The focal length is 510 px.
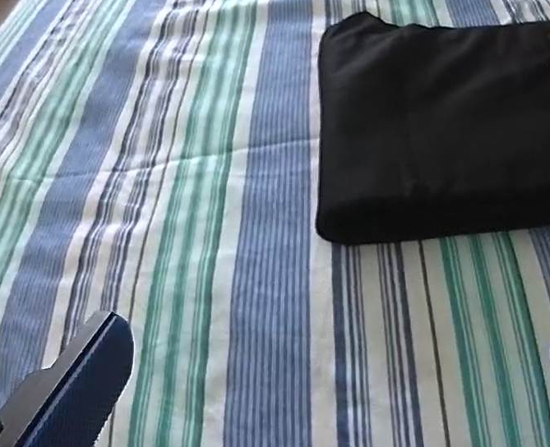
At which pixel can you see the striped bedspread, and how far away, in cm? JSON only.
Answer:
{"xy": [264, 368], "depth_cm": 31.2}

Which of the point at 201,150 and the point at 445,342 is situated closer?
the point at 445,342

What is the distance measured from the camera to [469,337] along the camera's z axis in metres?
0.294

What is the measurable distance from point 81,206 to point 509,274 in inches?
14.24

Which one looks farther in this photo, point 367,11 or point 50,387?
point 367,11

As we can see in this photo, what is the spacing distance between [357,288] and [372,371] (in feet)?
0.192

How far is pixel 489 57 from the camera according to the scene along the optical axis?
15.57 inches

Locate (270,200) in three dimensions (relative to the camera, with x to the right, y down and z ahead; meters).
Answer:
(-0.003, -0.017, 0.393)

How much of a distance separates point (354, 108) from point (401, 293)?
154 mm

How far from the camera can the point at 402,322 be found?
31.0 centimetres

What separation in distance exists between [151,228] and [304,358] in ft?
0.568

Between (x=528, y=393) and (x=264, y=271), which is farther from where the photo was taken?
(x=264, y=271)

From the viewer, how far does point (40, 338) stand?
36.7 cm

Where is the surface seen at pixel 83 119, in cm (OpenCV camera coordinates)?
(-21.6, -11.0, 53.0)

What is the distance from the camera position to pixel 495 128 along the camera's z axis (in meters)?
0.345

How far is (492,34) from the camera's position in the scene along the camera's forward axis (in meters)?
0.411

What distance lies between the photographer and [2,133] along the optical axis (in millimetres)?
545

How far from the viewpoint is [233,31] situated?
561 millimetres
